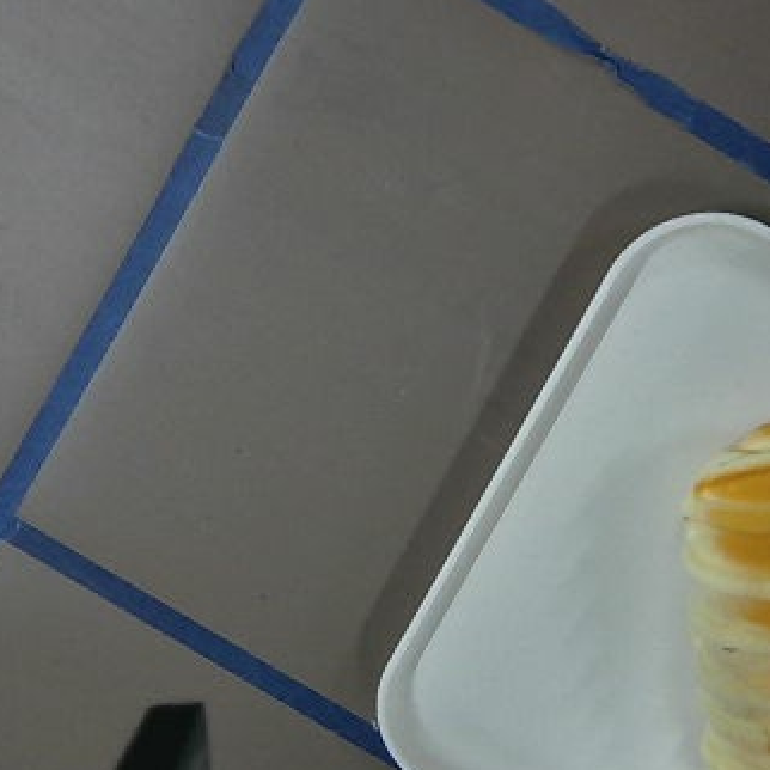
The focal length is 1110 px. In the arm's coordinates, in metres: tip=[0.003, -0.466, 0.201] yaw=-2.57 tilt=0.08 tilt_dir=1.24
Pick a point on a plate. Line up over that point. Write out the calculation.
Plate: at (541, 677)
Where the gripper would land: (524, 402)
Offset right in the picture ≈ 0.004 m
Offset up in the picture ≈ -0.097 m
Picture right, in the arm's axes = (cos(yaw), sin(yaw)) = (cos(-2.57), sin(-2.57)) = (-0.841, -0.541)
Picture up, in the arm's axes = (-sin(yaw), cos(yaw)) = (0.541, -0.841)
Move = offset right × picture right + offset up × picture up = 0.004 × (-0.841, -0.541) + (-0.097) × (0.541, -0.841) = (-0.056, 0.079) m
Target = tip + move = (0.003, -0.466) + (-0.056, 0.079) = (-0.053, -0.387) m
Length of the move = √((-0.056)² + 0.079²) = 0.097 m
Lined up to begin with (within 0.02 m)? 0.097 ≥ 0.02, so no
